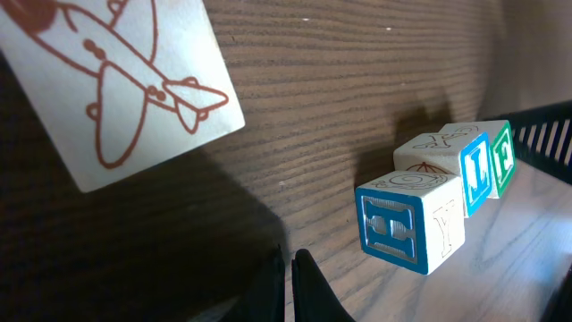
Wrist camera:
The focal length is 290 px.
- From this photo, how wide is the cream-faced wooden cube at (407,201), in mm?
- 41 mm
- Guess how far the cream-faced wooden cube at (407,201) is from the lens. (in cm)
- 10.2 cm
